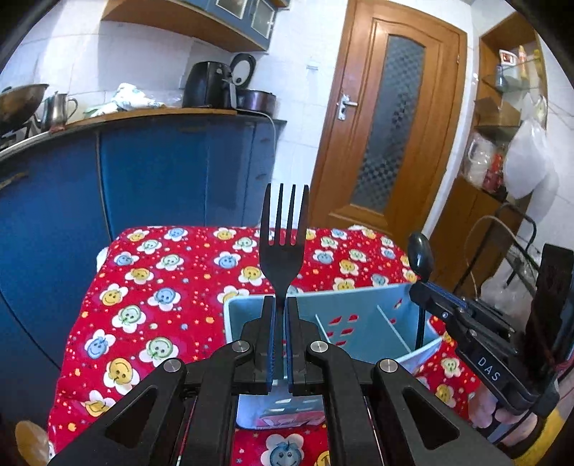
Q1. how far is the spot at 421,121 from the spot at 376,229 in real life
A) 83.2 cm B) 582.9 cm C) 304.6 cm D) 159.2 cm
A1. A

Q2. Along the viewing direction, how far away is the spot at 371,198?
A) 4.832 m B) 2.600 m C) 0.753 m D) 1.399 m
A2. D

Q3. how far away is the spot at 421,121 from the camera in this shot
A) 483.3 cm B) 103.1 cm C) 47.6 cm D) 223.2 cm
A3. B

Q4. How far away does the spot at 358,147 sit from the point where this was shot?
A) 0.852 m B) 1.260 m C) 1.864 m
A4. B

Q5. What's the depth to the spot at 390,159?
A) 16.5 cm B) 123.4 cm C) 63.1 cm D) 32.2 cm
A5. B

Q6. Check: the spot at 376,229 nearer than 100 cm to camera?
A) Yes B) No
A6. B

